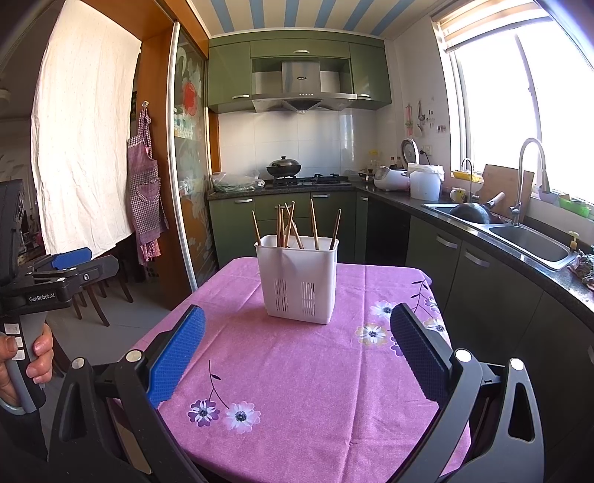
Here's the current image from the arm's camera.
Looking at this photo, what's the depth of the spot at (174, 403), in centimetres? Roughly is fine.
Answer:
24 cm.
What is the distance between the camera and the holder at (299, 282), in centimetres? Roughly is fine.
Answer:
40 cm.
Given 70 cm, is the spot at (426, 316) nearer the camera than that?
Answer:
Yes.
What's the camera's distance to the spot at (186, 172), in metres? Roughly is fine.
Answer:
1.45 m.
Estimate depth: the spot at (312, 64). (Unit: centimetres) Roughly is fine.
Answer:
169 cm.
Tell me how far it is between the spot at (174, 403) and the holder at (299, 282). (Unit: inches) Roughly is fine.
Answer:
12 in.
